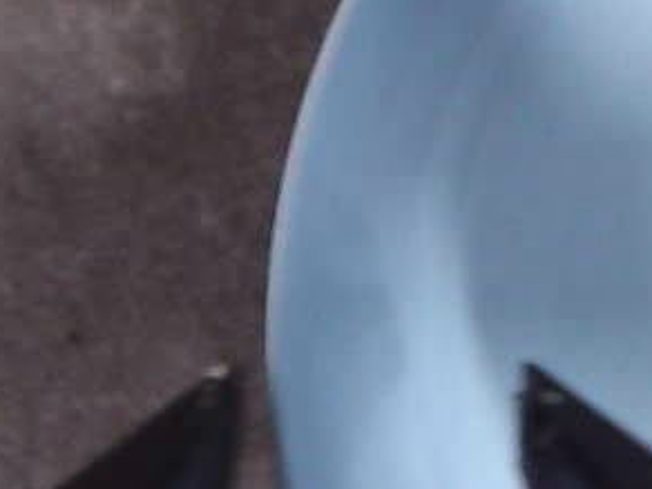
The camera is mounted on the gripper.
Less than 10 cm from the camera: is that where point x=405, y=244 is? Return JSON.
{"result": false}
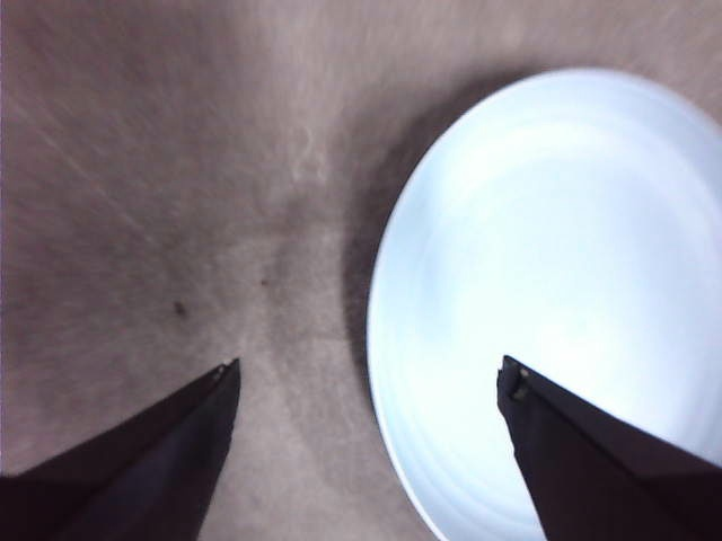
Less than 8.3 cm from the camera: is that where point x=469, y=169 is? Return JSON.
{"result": false}
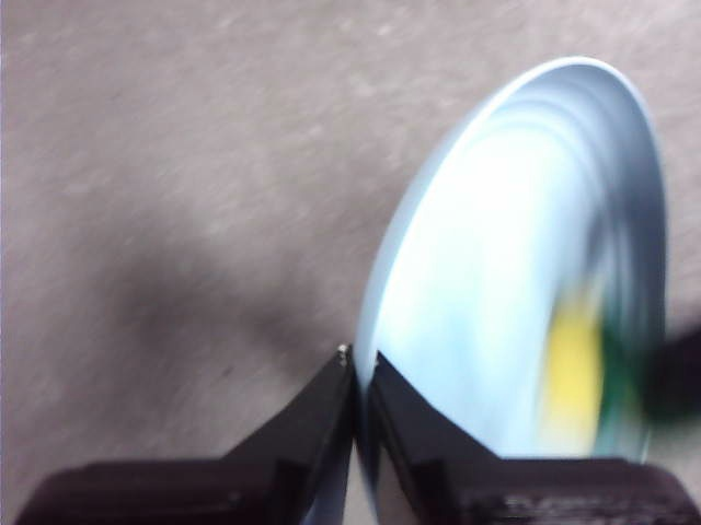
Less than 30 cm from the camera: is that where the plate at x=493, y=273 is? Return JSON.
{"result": true}
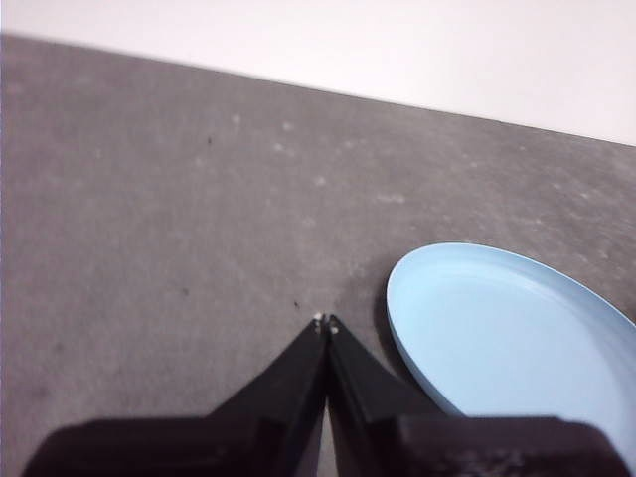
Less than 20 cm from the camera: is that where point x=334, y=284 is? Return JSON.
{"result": false}
